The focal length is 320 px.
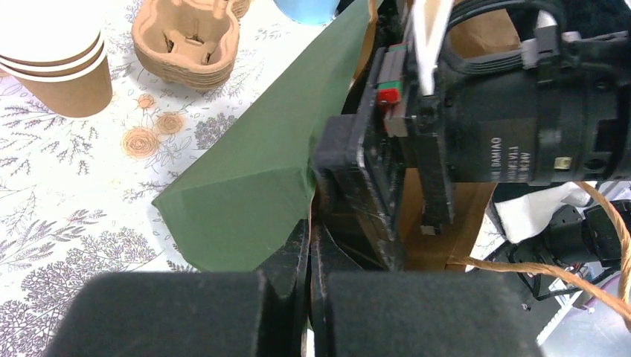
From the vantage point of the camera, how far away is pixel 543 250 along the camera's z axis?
493mm

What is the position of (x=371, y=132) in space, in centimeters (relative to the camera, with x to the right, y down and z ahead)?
(1.8, -1.6, 10.4)

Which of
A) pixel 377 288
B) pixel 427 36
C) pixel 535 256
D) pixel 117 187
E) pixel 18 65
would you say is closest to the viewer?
pixel 377 288

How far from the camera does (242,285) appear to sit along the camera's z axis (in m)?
0.034

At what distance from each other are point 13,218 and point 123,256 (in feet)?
0.339

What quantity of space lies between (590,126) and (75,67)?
13.61 inches

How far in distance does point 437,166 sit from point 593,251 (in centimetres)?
47.9

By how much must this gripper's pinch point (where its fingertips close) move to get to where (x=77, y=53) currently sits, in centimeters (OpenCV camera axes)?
(-19.3, -12.3, 10.9)

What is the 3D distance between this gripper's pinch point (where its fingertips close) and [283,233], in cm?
2.3

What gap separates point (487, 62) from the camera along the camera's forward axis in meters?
0.127

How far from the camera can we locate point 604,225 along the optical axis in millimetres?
427

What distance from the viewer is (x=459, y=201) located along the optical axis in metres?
0.212

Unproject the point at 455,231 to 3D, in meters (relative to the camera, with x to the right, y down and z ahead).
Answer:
(0.088, 0.032, 0.203)

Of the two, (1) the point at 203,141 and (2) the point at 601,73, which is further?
(1) the point at 203,141

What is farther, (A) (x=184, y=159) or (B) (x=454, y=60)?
(A) (x=184, y=159)

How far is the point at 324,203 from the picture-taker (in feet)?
0.430

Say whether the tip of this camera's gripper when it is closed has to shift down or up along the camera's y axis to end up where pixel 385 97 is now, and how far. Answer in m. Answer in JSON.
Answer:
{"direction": "up", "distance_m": 0.048}

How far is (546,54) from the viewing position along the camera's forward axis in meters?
0.113

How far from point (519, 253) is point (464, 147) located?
446 millimetres

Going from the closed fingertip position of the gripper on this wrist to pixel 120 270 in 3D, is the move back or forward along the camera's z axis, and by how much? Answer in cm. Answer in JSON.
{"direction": "forward", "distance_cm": 16.5}

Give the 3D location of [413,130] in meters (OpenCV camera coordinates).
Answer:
(0.034, -0.018, 0.112)

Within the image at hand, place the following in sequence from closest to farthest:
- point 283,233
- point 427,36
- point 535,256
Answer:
point 427,36
point 283,233
point 535,256

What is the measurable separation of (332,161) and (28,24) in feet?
0.989

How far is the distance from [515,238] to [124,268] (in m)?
0.525

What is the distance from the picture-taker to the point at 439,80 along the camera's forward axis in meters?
0.117

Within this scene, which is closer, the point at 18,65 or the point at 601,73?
the point at 601,73

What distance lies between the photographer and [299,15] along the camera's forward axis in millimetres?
502
